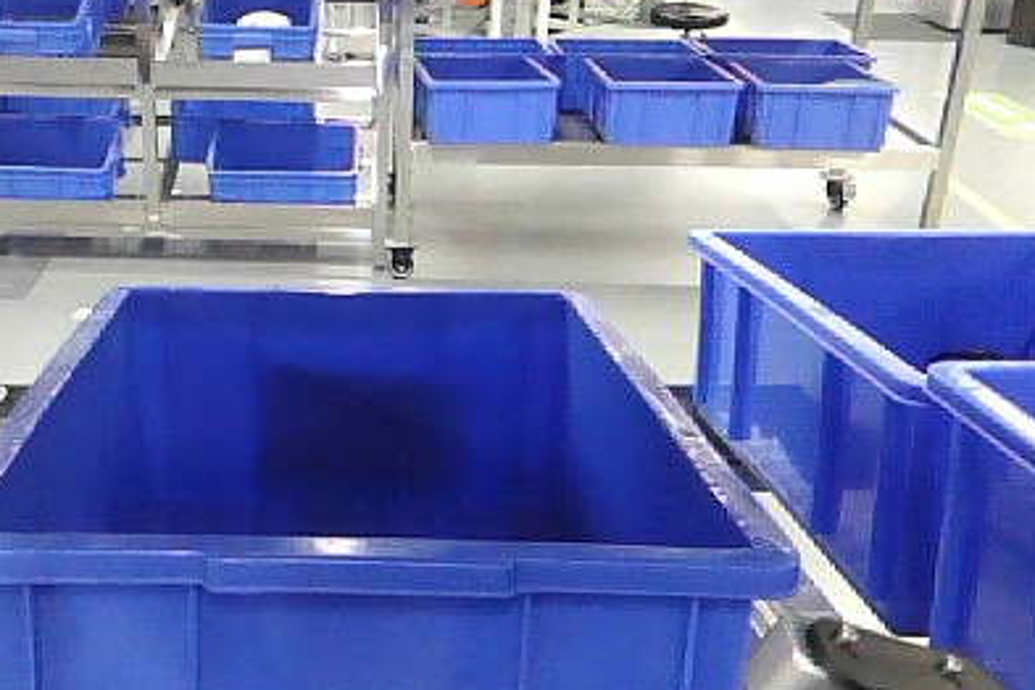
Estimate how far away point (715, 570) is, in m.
0.511
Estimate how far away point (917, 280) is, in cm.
119.6
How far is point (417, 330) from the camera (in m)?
0.959
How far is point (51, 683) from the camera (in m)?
0.545
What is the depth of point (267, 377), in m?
0.969
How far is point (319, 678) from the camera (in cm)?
54.6
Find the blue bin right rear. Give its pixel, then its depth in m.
(815, 370), 0.940 m
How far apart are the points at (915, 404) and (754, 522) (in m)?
0.270
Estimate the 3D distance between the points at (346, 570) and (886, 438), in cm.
45.3
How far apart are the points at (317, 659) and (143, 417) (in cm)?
46.9
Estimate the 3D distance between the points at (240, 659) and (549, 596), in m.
0.131
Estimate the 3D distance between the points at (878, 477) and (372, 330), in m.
0.359
